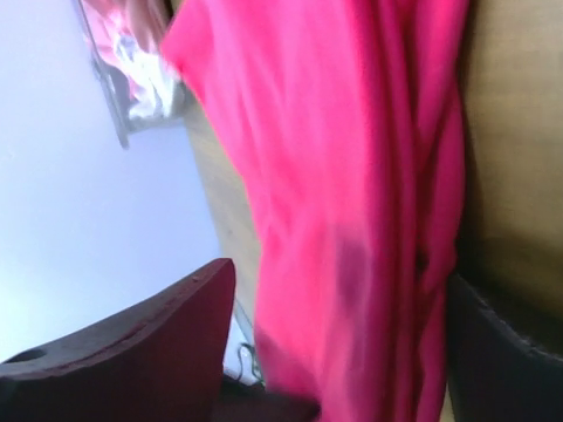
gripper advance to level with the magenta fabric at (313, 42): 0.03 meters
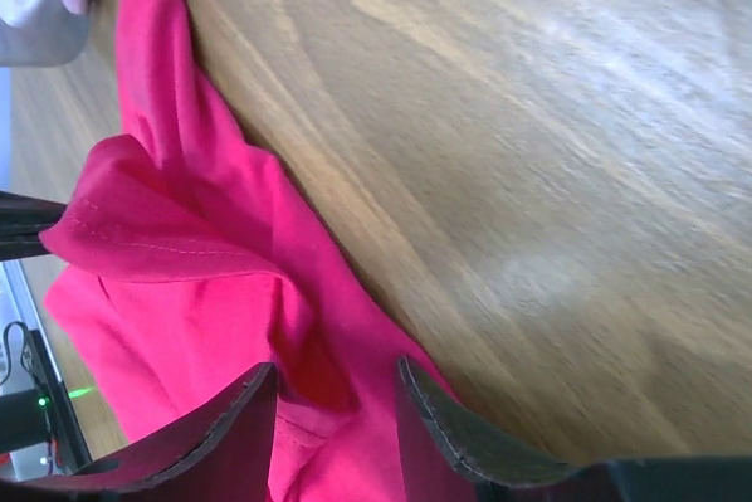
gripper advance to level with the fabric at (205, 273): 0.03 meters
